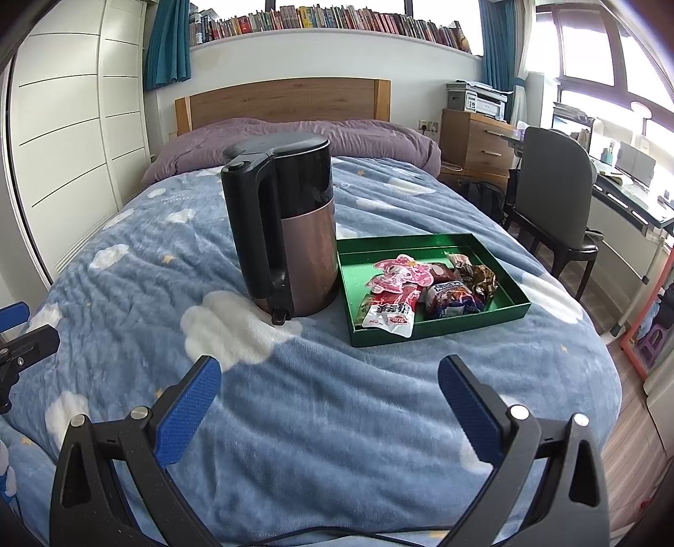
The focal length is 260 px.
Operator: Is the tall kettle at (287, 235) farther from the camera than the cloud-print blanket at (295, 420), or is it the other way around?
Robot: the tall kettle
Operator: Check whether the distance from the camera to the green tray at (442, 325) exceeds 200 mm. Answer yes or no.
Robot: yes
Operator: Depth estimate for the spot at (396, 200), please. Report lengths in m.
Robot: 0.692 m
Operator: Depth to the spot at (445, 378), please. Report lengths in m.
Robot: 0.098 m
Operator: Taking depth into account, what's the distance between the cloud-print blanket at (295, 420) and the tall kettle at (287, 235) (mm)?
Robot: 202 mm
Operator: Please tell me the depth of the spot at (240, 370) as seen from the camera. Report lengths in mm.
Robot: 289 mm
